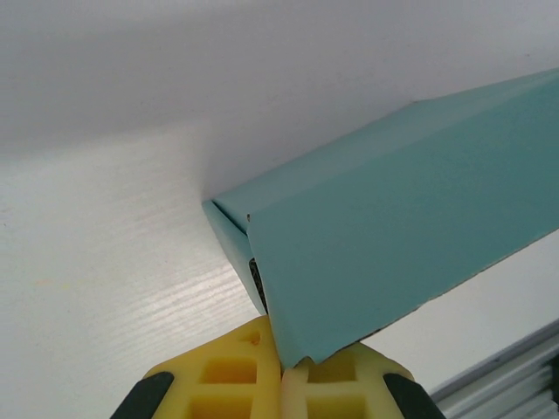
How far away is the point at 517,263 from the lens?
279 millimetres

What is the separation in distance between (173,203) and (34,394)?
122 mm

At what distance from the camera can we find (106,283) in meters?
0.176

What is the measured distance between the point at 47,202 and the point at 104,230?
0.027 m

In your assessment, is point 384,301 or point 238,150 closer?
point 384,301

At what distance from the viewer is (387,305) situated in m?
0.072

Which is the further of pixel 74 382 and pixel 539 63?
pixel 539 63

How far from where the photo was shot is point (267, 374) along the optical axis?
0.067 m

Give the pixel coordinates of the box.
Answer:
(393, 228)

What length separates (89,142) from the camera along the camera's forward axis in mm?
159

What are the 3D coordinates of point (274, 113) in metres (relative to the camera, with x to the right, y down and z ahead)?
(-0.001, -0.052, 0.185)

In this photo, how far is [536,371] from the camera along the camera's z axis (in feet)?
1.042

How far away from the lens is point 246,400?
6.1 cm

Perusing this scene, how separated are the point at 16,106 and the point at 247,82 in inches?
4.12

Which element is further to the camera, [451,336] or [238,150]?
[451,336]

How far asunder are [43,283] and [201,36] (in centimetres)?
14.3

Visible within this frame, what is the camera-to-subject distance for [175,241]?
0.183 m

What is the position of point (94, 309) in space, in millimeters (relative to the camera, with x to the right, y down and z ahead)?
(-94, 52, 176)
